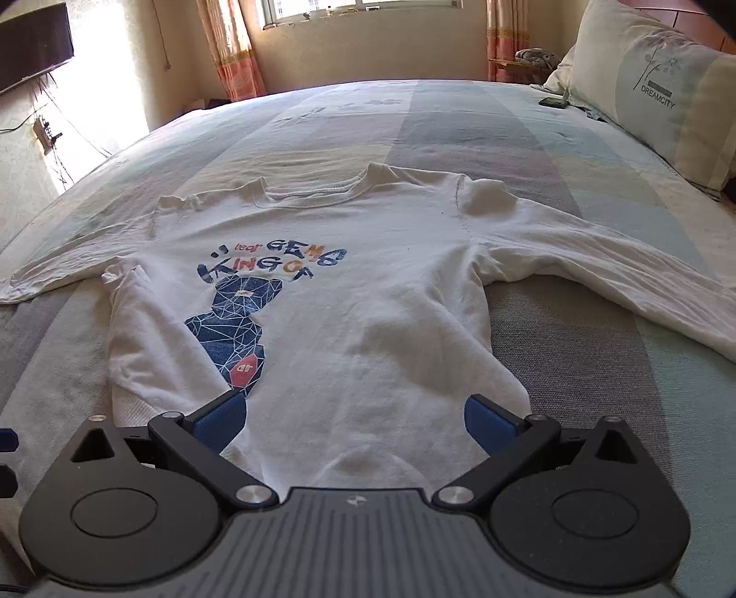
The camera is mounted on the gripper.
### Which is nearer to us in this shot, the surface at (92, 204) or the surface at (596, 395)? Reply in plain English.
Looking at the surface at (92, 204) and the surface at (596, 395), what sits nearer the lens is the surface at (596, 395).

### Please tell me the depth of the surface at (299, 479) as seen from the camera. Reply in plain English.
The surface at (299, 479) has a depth from the camera of 6.4 inches.

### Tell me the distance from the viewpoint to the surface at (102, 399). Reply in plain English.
The surface at (102, 399) lies at roughly 8.5 inches from the camera.

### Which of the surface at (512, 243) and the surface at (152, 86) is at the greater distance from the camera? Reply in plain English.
Ranking the surface at (512, 243) and the surface at (152, 86) by depth, the farther comes out as the surface at (152, 86).

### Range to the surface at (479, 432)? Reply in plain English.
Along the camera's viewing axis, the surface at (479, 432) is 4.5 inches out.

